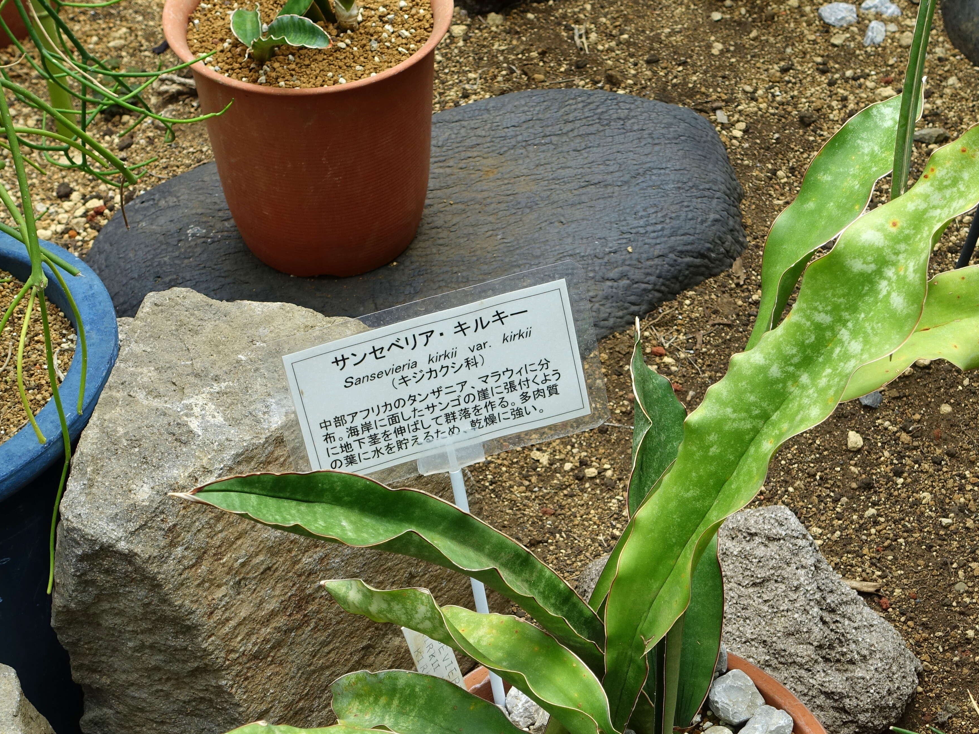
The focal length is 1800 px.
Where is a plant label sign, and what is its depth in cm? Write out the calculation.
Pixel: (440, 381)
Edge pixels: (299, 418), (577, 344)
Span in pixels = √((577 - 299)² + (418 - 344)²) = 288 px
True span ≈ 16.1 cm
Distance = focal length × true span / span in pixels = 1800 × 16.1 / 288 = 100.6 cm
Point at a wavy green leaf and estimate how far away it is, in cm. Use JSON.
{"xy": [787, 391], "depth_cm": 89.0}
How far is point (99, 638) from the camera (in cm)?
115.6
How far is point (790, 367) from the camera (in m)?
0.89
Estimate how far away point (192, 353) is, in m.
1.21
